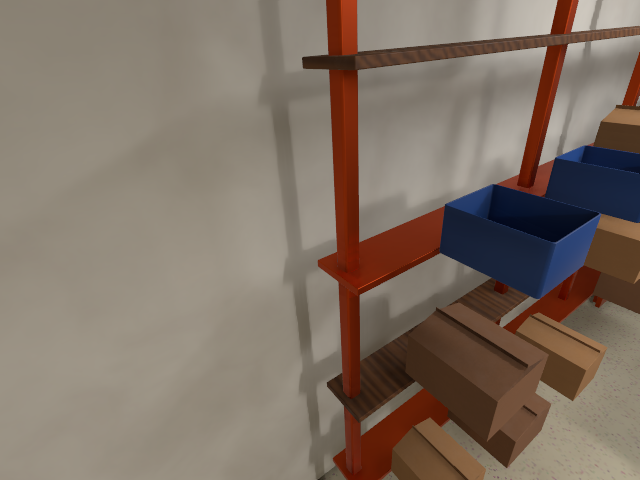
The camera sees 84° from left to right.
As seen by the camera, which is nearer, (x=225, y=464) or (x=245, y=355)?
(x=245, y=355)

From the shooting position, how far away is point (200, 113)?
90.4 centimetres

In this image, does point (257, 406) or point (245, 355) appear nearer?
point (245, 355)

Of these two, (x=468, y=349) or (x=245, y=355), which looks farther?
(x=245, y=355)

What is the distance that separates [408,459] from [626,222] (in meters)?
1.44

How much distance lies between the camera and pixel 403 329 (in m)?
1.89

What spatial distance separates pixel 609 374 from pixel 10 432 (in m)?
3.19

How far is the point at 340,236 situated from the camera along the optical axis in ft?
3.19

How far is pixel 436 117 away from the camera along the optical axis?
1.42 metres

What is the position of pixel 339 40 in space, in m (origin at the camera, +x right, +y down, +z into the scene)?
(0.040, -0.410, 0.731)

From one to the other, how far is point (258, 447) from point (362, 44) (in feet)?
5.33

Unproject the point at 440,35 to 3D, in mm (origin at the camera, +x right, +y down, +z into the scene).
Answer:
(431, -731, 1271)

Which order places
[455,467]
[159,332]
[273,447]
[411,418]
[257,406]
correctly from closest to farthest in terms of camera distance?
[159,332]
[455,467]
[257,406]
[273,447]
[411,418]

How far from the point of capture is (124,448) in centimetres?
114.9

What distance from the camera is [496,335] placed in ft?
3.73

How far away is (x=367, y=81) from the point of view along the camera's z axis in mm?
1163

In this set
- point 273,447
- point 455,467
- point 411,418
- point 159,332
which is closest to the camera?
point 159,332

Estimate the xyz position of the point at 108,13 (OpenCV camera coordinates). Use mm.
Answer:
(-434, -465, 730)

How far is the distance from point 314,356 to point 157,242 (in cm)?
86.7

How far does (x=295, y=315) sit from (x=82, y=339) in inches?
27.13

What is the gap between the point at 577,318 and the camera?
114.46 inches

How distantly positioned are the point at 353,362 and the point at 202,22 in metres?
1.06

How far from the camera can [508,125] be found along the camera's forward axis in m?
1.74
